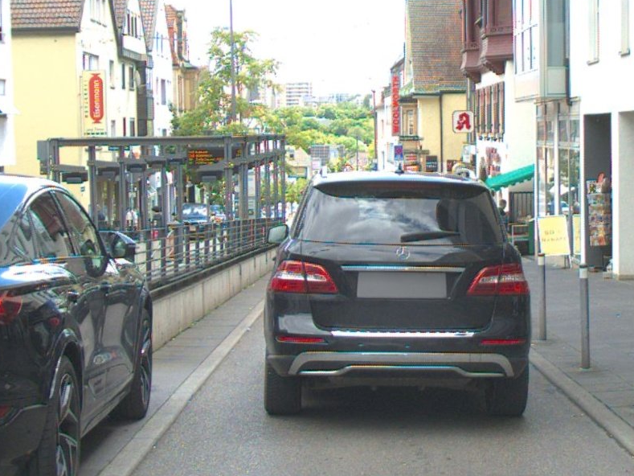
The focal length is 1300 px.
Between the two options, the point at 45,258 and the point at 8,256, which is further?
the point at 45,258

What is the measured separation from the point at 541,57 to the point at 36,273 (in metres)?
22.7

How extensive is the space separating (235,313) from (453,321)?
31.3 ft

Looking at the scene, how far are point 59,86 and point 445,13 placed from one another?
2909 centimetres

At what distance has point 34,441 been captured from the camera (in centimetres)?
583

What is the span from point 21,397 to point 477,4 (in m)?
41.9

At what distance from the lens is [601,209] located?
2601 centimetres

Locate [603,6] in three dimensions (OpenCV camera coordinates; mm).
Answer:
(5456, -4207, 24379)

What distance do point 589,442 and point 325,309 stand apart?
76.1 inches

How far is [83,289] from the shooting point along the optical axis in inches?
270

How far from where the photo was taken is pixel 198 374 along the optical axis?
1160 centimetres

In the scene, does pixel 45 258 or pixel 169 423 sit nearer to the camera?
pixel 45 258

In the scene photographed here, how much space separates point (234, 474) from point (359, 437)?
138cm

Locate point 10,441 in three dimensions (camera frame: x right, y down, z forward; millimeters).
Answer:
(-1307, 823, 5644)

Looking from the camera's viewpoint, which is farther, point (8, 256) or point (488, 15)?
point (488, 15)

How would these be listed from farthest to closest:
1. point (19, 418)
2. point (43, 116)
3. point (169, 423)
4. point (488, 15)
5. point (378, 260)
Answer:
point (43, 116) → point (488, 15) → point (169, 423) → point (378, 260) → point (19, 418)

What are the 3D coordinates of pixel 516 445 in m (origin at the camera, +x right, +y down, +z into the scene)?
(1.29, 1.28, 8.39)

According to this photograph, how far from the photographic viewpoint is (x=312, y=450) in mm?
8186

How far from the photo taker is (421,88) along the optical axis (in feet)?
244

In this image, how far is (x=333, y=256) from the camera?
868 centimetres

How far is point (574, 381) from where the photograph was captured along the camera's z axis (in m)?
11.1

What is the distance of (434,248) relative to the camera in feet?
28.2

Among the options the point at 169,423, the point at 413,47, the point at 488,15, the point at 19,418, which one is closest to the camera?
the point at 19,418
